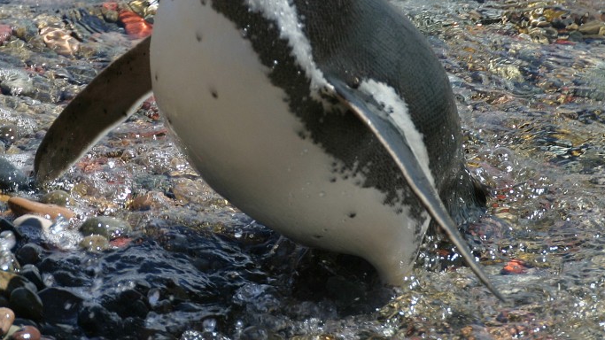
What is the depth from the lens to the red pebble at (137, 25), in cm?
1056.2
